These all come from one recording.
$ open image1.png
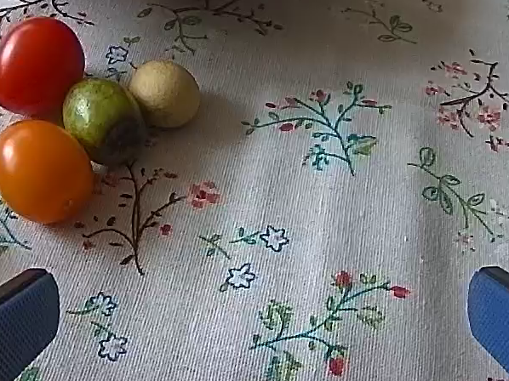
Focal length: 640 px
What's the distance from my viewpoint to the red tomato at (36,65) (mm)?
213 mm
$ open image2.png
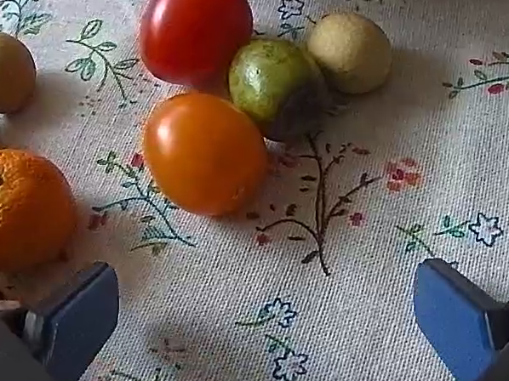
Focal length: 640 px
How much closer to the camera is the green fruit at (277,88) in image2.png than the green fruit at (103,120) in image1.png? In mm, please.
32 mm
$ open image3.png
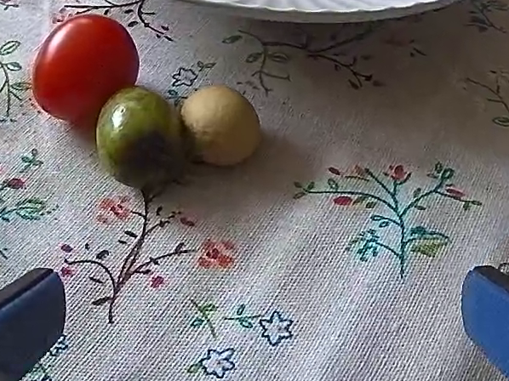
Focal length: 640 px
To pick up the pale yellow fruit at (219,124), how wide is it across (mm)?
22 mm
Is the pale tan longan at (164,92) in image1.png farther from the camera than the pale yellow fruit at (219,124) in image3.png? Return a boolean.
true
